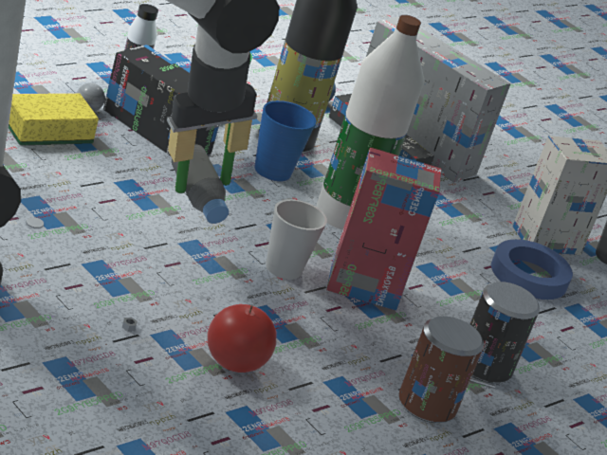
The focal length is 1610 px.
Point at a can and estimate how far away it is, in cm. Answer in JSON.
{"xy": [440, 369], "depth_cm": 186.9}
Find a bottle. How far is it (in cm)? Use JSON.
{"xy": [205, 187], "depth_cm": 197.8}
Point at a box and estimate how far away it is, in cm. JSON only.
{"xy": [384, 228], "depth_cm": 204.0}
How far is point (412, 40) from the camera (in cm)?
211.9
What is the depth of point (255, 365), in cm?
186.7
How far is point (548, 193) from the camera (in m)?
2.285
